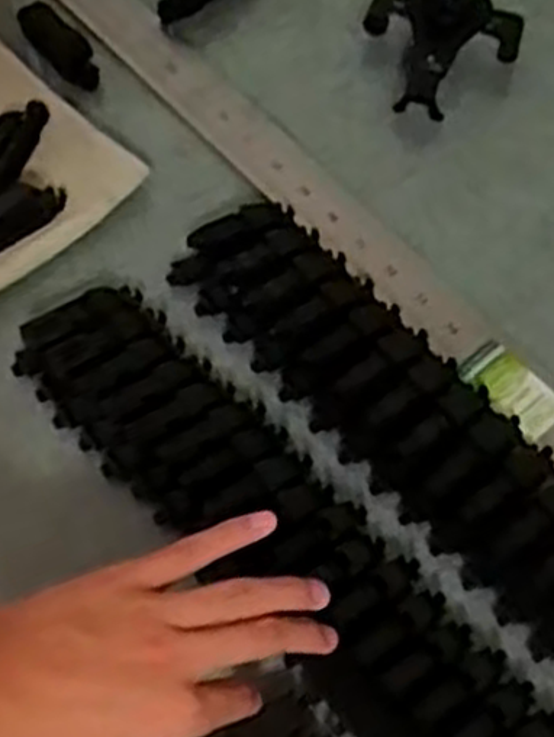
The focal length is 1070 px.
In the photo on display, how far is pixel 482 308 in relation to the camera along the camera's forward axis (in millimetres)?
632

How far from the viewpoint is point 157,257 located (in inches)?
25.79

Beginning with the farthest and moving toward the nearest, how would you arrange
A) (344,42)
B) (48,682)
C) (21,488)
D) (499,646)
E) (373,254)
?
1. (344,42)
2. (373,254)
3. (21,488)
4. (499,646)
5. (48,682)

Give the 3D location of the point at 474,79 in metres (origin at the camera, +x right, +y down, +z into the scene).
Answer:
(0.129, -0.187, 0.723)

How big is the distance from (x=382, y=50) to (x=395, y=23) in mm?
19

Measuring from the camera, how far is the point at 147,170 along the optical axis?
675 millimetres

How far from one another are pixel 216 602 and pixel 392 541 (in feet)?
0.447

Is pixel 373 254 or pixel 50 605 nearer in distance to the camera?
pixel 50 605

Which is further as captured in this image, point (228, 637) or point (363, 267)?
point (363, 267)

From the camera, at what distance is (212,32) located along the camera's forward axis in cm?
74.9

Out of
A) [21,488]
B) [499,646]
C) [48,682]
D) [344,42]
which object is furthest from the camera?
[344,42]

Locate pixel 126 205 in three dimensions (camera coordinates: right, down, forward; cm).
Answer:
(-9.3, -10.0, 67.4)

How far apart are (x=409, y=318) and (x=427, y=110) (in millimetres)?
157

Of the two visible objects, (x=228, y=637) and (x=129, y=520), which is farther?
(x=129, y=520)

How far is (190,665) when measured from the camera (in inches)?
17.31

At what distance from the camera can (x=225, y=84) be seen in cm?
71.9

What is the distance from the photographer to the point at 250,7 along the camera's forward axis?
2.480 ft

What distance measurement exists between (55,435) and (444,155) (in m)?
0.303

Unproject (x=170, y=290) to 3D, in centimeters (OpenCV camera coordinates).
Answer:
(-6.3, -4.5, 64.0)

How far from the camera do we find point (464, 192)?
0.677 meters

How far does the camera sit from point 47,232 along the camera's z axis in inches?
25.69

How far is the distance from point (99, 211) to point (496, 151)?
25.2cm

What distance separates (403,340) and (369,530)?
0.112 metres
